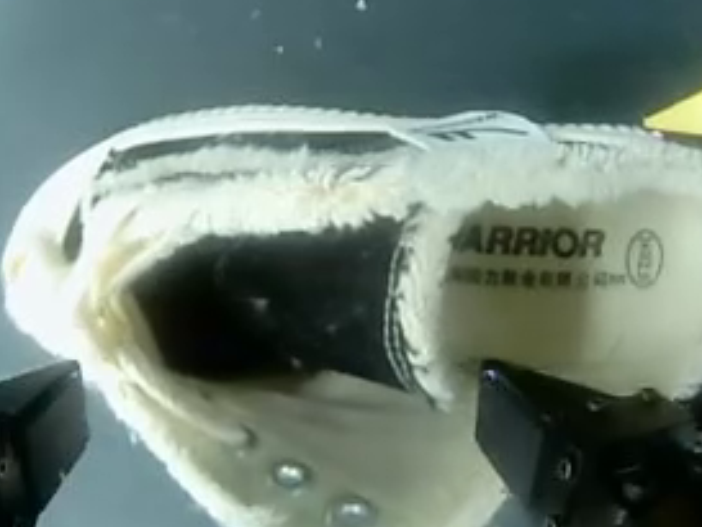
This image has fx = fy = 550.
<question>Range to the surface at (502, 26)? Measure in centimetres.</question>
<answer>That's 17 centimetres.</answer>
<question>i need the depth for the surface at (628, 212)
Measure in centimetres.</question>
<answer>15 centimetres from the camera.</answer>
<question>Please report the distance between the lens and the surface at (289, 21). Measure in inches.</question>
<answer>About 7 inches.</answer>
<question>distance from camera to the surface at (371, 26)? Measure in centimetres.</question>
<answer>The depth is 18 centimetres.</answer>
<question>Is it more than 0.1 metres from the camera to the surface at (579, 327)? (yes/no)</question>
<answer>Yes</answer>
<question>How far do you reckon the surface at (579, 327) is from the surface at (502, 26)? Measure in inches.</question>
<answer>~4 inches</answer>
